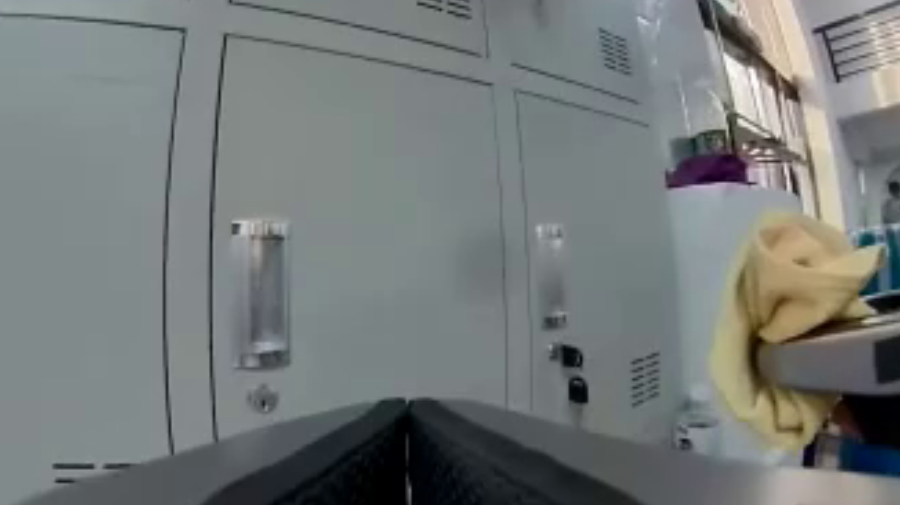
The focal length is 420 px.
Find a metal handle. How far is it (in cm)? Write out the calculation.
Location: (258, 244)
Edge pixels: (260, 219), (260, 368)
Span in pixels = 368 - 219 = 149 px
Physical span: about 10.9 cm
Depth = focal length * physical span / span in pixels = 420 * 10.9 / 149 = 30.7 cm
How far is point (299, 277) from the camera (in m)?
0.305
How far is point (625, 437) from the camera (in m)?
0.441
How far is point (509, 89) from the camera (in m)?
0.428
